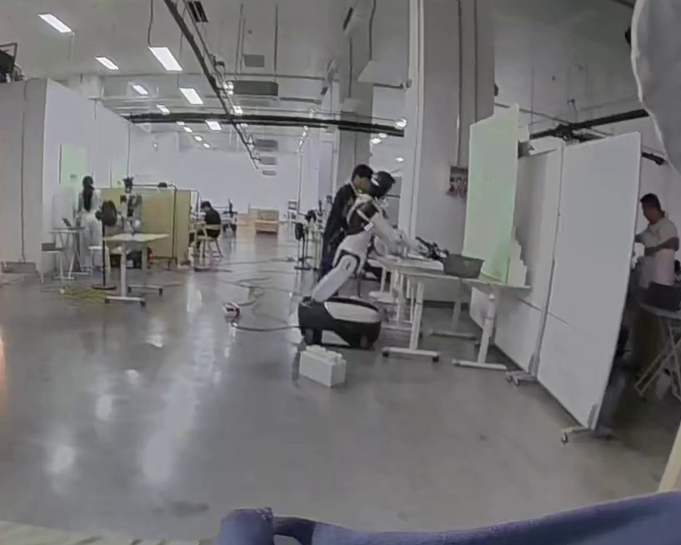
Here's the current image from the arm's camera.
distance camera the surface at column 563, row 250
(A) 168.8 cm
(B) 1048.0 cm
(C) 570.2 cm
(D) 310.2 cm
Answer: D
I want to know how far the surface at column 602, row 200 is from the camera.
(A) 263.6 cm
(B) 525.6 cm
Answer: A
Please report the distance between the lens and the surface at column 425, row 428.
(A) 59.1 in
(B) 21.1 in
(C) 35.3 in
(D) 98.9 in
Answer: D
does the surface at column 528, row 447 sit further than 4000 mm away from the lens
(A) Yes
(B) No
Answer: B
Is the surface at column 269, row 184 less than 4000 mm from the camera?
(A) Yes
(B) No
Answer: B
